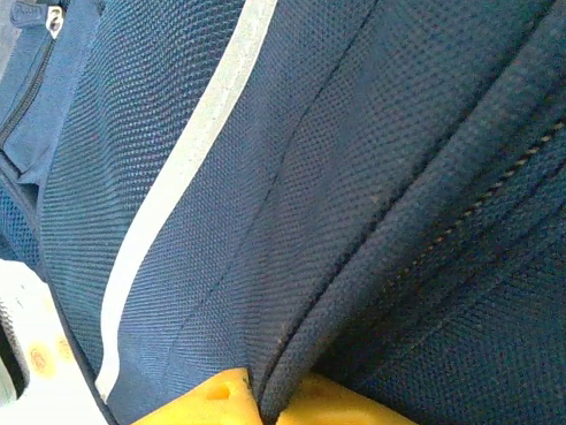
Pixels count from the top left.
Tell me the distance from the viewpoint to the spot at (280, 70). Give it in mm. 93 millimeters.
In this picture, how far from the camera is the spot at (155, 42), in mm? 119 millimeters.
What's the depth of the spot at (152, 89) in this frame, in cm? 12.2 centimeters.
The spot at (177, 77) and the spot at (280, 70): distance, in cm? 3.6 centimeters.
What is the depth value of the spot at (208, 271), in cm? 11.4 centimeters.
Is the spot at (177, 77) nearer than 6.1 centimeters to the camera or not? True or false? False.
